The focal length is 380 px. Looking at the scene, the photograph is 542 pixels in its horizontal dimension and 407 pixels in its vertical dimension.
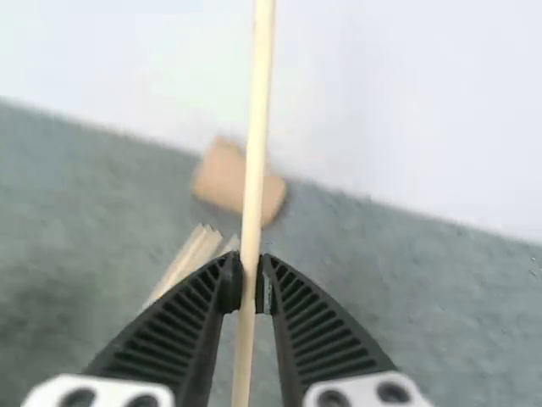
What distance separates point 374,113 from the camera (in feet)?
1.275

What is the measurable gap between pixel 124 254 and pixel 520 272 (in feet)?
1.493

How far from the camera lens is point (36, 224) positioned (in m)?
0.378

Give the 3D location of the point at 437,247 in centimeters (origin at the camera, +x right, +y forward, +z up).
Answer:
(20.1, 45.8, -5.6)

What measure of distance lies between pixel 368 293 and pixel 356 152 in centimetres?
15.5

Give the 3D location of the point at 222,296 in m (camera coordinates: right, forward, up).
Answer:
(-0.014, 0.117, -0.029)

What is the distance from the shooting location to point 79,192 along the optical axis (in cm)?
40.2

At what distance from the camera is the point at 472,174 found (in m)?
0.430

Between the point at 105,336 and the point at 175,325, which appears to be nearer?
the point at 175,325

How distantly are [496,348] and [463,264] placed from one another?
0.095 metres

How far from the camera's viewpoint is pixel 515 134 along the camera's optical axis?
386mm

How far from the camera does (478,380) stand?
382 mm

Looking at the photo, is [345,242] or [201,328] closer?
[201,328]

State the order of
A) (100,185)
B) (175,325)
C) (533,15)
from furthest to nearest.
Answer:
(100,185), (533,15), (175,325)

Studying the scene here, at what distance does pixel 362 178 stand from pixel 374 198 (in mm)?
34

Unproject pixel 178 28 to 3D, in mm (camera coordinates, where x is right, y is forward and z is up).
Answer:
(-81, 350, 155)

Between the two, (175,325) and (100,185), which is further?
(100,185)

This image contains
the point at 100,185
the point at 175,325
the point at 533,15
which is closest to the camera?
the point at 175,325

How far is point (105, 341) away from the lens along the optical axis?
1.085ft

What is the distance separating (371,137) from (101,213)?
0.961ft

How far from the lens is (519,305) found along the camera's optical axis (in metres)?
0.440

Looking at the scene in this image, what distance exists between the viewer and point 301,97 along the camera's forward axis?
38.9 cm

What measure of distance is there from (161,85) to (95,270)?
0.641ft
